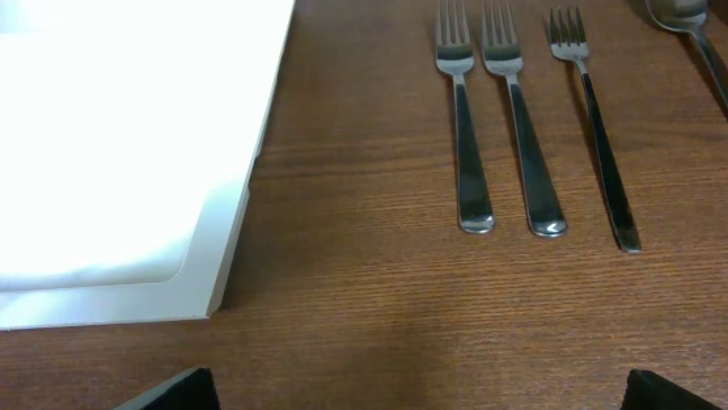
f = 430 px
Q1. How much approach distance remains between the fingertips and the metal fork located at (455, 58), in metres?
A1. Something like 0.249 m.

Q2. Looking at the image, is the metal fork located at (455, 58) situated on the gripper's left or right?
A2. Right.

